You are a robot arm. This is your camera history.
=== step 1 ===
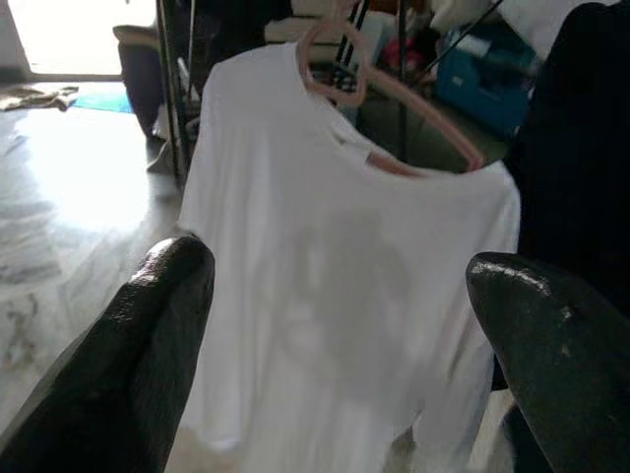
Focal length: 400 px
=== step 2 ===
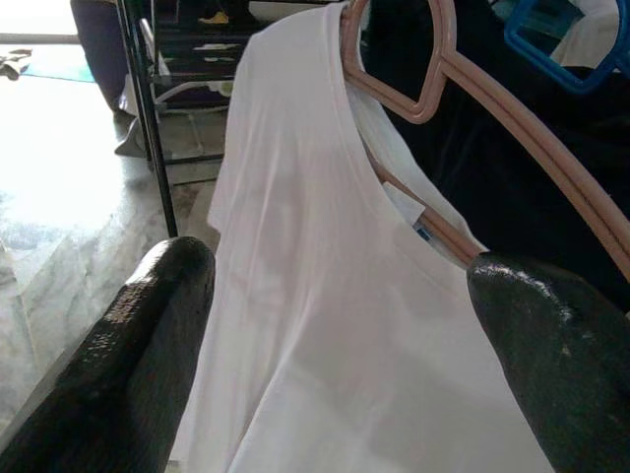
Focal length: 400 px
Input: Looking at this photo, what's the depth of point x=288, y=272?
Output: Somewhere near 31.2 cm.
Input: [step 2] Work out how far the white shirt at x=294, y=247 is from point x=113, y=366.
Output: About 24.6 cm, straight-line.
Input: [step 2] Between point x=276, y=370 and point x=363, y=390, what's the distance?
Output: Roughly 8.2 cm.
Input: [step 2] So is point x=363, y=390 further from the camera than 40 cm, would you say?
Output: no
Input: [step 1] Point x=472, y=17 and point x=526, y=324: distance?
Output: Around 118.8 cm.
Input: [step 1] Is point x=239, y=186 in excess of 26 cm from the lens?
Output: yes
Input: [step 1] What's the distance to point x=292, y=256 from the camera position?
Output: 43.9 cm, roughly.
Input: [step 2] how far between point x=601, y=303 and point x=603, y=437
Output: It's about 2.1 cm.
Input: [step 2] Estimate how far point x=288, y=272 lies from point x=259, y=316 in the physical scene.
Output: approx 5.4 cm
